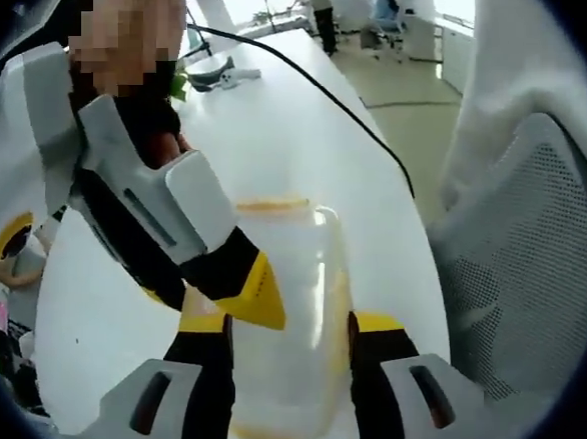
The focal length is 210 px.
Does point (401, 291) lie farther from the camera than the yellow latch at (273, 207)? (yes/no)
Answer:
No.
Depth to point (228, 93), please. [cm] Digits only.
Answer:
52.6
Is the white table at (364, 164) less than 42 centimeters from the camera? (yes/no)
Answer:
Yes.
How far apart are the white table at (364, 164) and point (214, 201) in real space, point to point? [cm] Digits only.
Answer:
24.8
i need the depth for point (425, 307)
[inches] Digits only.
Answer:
6.3
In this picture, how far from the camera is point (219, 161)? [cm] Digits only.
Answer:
34.2
